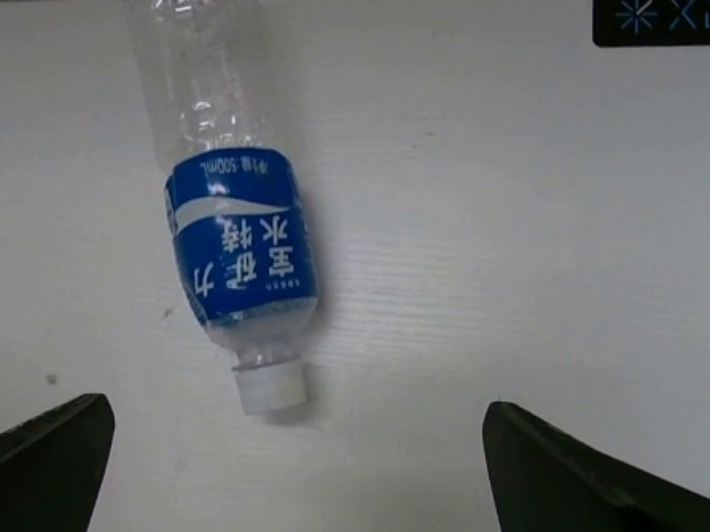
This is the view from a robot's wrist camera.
1. Which edge of the photo, left or right, is the bottle at pixel (245, 263) farther from?
Right
2. To find the bottle at pixel (245, 263) in a copy of this photo rotated 180 degrees, should you look on the left or right?
Right
